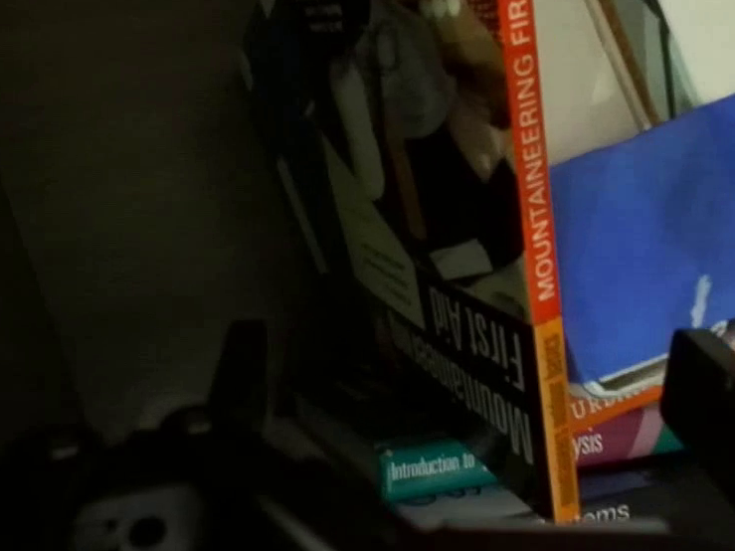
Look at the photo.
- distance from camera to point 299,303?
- Approx. 0.452 m.
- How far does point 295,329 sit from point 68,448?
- Approx. 0.348 m.
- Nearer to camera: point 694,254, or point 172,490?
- Point 172,490.
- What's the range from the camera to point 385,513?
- Approx. 0.088 m.
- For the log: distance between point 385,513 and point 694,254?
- Approx. 0.166 m.
